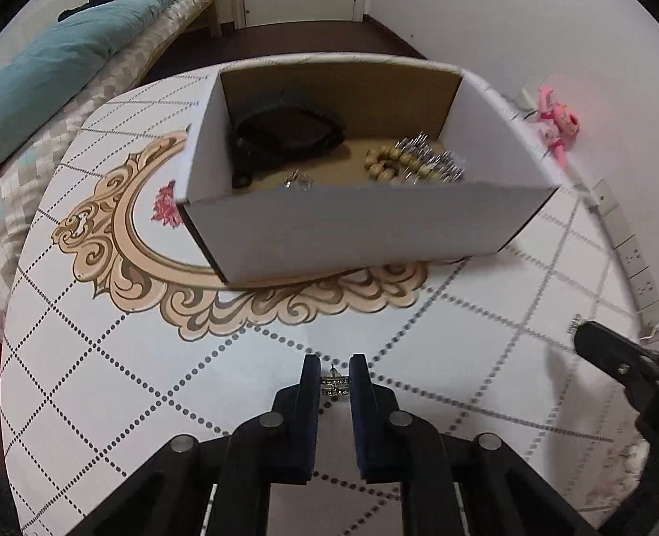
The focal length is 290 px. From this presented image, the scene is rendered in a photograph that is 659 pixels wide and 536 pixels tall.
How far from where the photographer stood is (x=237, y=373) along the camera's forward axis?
0.136 m

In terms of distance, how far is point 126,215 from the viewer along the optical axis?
0.178m

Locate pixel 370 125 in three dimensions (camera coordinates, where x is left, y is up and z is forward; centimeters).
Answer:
(-3.1, 11.2, 20.7)

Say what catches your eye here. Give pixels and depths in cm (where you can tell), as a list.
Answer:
- wooden bead bracelet (384,164)
- small silver rhinestone ring (335,385)
- open white cardboard box (353,235): 13.3 cm

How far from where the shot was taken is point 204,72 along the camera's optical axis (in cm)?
28.2

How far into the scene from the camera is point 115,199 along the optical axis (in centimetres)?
18.5

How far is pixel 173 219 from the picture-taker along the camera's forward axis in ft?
0.578

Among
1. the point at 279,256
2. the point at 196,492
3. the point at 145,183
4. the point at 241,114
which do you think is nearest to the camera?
the point at 196,492

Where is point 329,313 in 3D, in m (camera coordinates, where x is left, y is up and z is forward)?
(0.000, -0.024, 0.153)

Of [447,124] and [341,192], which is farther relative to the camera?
[447,124]

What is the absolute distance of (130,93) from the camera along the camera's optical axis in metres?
0.271

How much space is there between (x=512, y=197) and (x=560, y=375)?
0.413 feet

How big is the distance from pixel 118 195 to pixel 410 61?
0.244 meters

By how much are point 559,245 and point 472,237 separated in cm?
11.6

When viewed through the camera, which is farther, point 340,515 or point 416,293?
point 416,293

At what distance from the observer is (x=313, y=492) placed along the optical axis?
11.0 cm

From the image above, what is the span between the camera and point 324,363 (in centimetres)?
14.1
